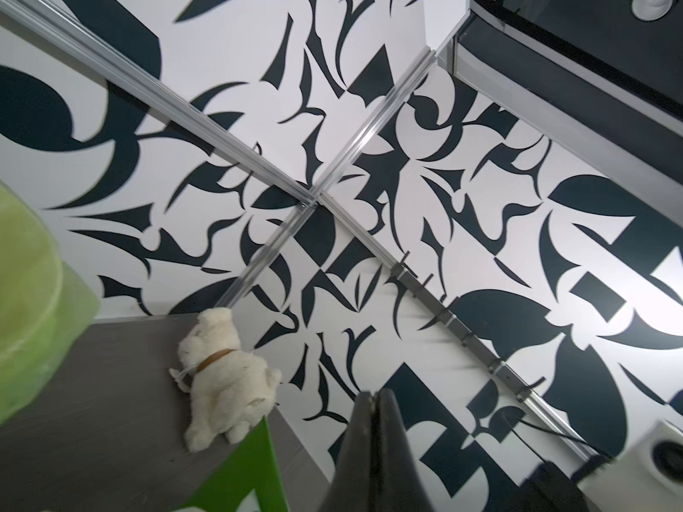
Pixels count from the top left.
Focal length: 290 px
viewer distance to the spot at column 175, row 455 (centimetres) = 51
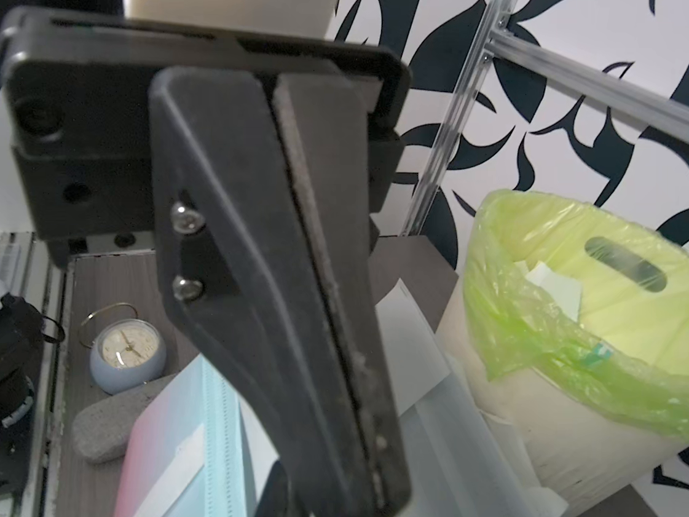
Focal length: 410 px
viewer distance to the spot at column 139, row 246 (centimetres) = 12
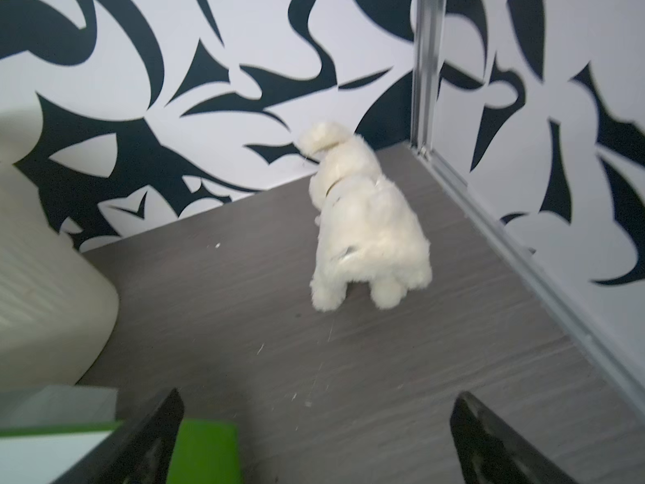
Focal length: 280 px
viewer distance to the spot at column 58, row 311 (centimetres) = 34
